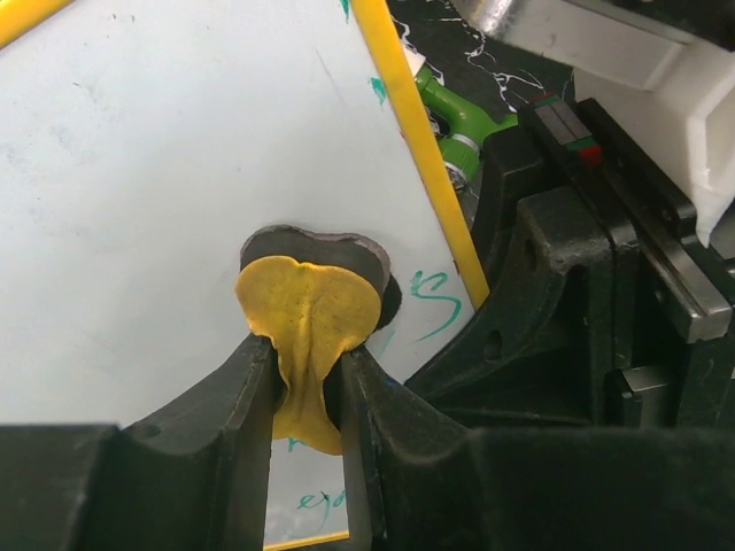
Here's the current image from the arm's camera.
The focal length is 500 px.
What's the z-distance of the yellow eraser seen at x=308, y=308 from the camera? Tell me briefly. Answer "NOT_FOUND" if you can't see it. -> Maybe 11.6 centimetres.
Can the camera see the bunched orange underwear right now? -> no
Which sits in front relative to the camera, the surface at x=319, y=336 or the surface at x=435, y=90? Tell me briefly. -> That would be the surface at x=319, y=336.
